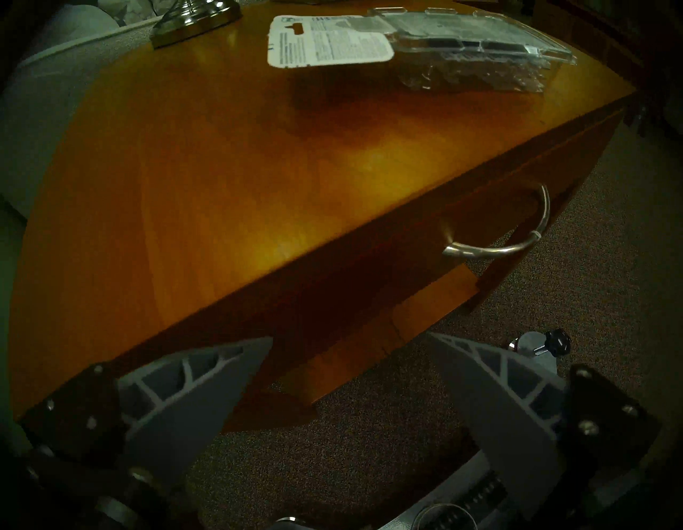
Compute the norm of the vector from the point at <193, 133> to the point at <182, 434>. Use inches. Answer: About 5.5 in.
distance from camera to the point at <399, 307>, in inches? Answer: About 23.8 in.
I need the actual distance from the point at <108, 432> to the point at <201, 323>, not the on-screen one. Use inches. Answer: About 1.7 in.
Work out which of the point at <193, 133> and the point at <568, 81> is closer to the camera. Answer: The point at <193, 133>.
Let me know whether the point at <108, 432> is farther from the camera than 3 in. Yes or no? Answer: No.
